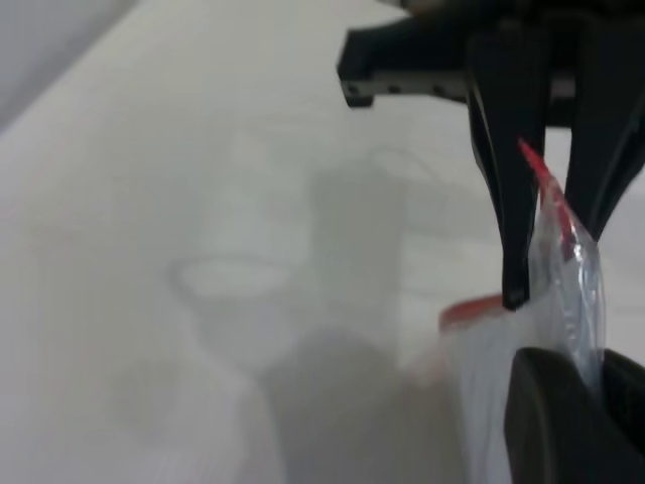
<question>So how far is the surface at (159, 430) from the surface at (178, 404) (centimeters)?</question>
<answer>1.5 cm</answer>
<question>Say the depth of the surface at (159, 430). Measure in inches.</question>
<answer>11.0 in</answer>
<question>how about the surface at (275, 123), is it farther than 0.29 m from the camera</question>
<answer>yes</answer>
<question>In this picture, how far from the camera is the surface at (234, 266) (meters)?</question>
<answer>0.354 m</answer>
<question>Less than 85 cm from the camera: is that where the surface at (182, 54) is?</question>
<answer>yes</answer>
